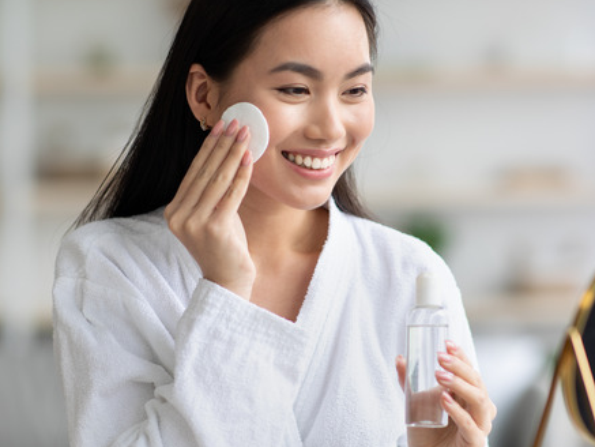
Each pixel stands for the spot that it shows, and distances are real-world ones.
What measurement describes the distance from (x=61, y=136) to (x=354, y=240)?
3.68 meters

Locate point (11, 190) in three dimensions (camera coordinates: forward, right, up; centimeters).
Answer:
(506, -117, 14)

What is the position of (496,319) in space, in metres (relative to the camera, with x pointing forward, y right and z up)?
(5.11, 0.81, -0.39)

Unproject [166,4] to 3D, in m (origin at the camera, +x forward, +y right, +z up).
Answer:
(5.24, -0.55, 0.93)

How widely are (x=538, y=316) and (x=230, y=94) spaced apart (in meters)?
3.76

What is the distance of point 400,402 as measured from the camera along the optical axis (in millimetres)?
1585

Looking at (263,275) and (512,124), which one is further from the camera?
(512,124)

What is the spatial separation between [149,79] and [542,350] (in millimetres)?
1895

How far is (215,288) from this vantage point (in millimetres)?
1411

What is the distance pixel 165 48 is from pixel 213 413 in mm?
3963

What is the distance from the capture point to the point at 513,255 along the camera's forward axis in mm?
5336

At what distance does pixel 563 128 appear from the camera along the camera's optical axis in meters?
5.31

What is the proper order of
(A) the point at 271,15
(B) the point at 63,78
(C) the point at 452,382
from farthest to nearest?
(B) the point at 63,78 > (A) the point at 271,15 > (C) the point at 452,382

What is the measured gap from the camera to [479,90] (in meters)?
5.27

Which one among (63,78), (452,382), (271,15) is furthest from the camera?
(63,78)

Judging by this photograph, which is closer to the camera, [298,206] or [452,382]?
[452,382]

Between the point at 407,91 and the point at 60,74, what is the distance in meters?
1.44

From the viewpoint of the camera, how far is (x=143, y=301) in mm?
1513

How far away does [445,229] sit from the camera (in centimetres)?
522

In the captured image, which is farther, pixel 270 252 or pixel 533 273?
pixel 533 273

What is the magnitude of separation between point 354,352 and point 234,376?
0.23 m

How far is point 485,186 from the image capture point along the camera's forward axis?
5.22 meters

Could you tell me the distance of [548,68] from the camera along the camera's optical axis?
513 cm
